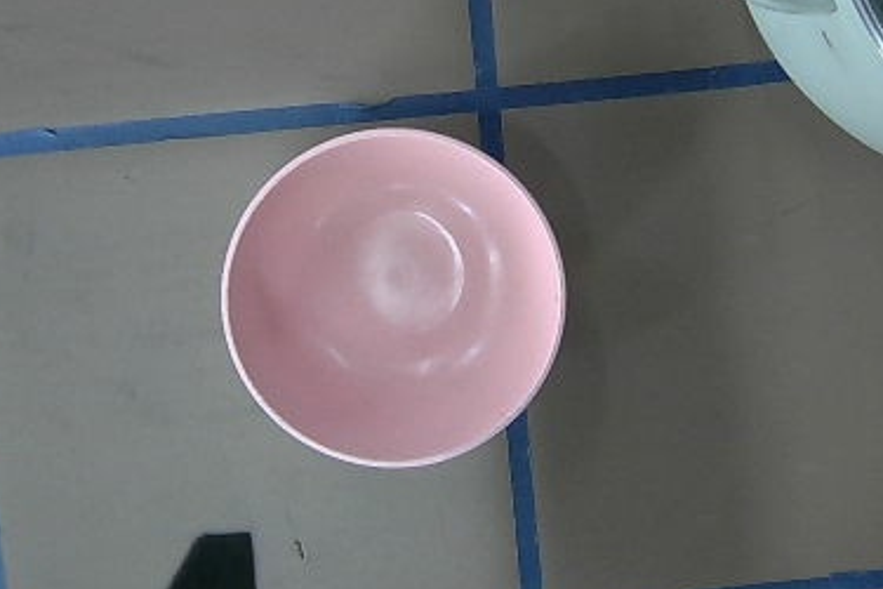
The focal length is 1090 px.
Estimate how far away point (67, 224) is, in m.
0.472
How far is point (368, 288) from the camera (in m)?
0.469
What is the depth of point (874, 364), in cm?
48.9
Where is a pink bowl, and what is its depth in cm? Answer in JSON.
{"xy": [394, 295], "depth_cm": 47.0}
